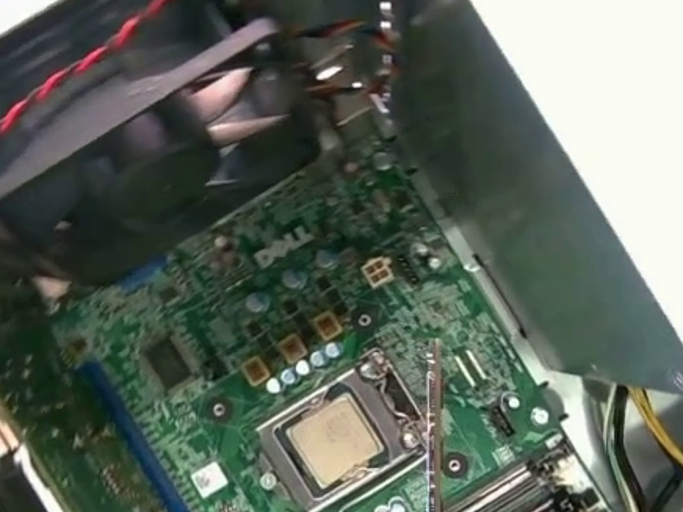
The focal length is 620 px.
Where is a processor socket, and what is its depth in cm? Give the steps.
Position in the image: (343, 436)
Endpoints: (279, 479), (408, 393)
Span in pixels = sqrt((408 - 279)**2 + (479 - 393)**2) = 155 px
Real span ~ 6.6 cm
Depth = focal length * real span / span in pixels = 620 * 6.6 / 155 = 26.4 cm
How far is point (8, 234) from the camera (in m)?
0.151
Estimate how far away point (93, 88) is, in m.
0.129
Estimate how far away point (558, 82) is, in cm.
13.3
